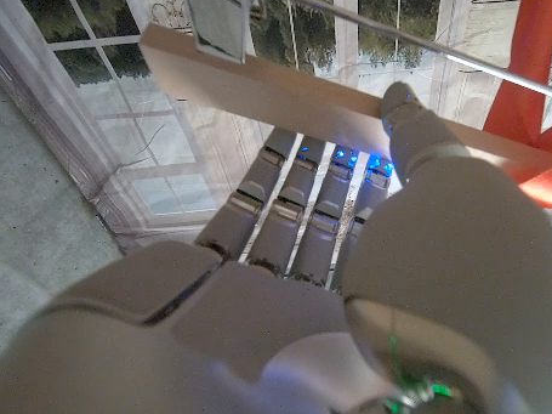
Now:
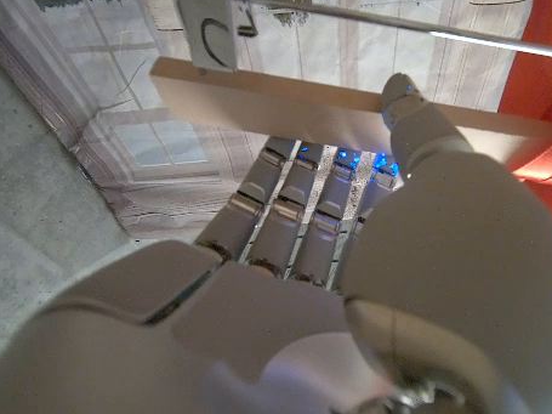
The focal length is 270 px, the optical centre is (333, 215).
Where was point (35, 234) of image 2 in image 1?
[52, 283]
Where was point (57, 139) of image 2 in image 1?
[79, 191]
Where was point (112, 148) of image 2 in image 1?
[128, 199]
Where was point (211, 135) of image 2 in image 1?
[221, 186]
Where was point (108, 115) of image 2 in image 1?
[128, 171]
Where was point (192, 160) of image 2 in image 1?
[202, 209]
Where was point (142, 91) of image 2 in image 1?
[160, 150]
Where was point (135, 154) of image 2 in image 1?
[149, 204]
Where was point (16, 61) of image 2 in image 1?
[50, 128]
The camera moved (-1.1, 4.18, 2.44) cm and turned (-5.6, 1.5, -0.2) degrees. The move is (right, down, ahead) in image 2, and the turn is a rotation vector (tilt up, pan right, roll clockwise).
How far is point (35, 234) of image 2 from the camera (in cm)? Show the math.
Same point in image 1: (52, 283)
Lens distortion: small, but non-square pixels can throw off triangulation
Estimated depth ≈ 58.4 cm
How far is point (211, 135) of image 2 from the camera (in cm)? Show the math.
Same point in image 1: (221, 186)
Lens distortion: small, but non-square pixels can throw off triangulation
Estimated depth ≈ 64.2 cm
